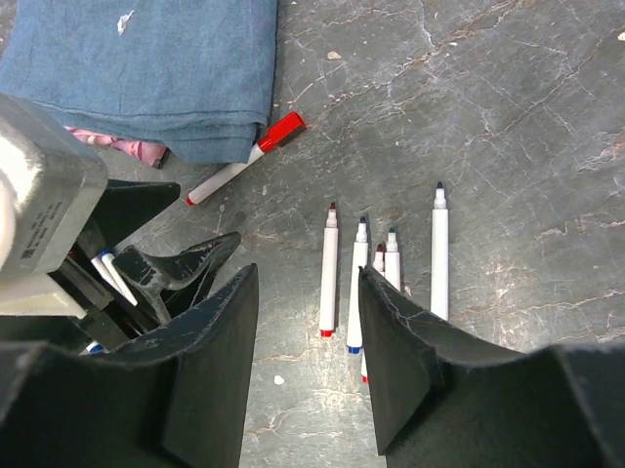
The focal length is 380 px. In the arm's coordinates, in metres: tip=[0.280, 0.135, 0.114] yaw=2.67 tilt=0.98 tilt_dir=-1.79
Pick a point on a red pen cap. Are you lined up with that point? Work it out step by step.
Red pen cap: at (291, 126)
Spot straight below the gripper: (365, 267)
Error right in the image ≈ -0.045 m
Error up in the image ≈ 0.092 m
Image right, in the arm's axes = (cos(yaw), sin(yaw)) = (cos(2.67), sin(2.67)) = (-0.891, 0.454)
Image up, in the arm's axes = (-sin(yaw), cos(yaw)) = (-0.454, -0.891)
Move = error right × image right + error up × image up = -0.045 × (-0.891, 0.454) + 0.092 × (-0.454, -0.891) = (-0.002, -0.102) m
Target = tip + move = (0.280, 0.135) + (-0.002, -0.102) = (0.278, 0.033) m
Length of the move = √((-0.002)² + (-0.102)²) = 0.102 m
Lined up (within 0.02 m)? 0.102 ≥ 0.02, so no
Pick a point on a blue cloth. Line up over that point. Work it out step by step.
Blue cloth: at (183, 82)
Spot straight below the gripper: (365, 267)
Error right in the image ≈ -0.113 m
Error up in the image ≈ 0.123 m
Image right, in the arm's axes = (cos(yaw), sin(yaw)) = (cos(2.67), sin(2.67)) = (-0.891, 0.454)
Image up, in the arm's axes = (-sin(yaw), cos(yaw)) = (-0.454, -0.891)
Move = error right × image right + error up × image up = -0.113 × (-0.891, 0.454) + 0.123 × (-0.454, -0.891) = (0.045, -0.161) m
Target = tip + move = (0.280, 0.135) + (0.045, -0.161) = (0.325, -0.026) m
Length of the move = √(0.045² + (-0.161)²) = 0.167 m
Lined up before the move (within 0.02 m)? 0.167 ≥ 0.02, so no
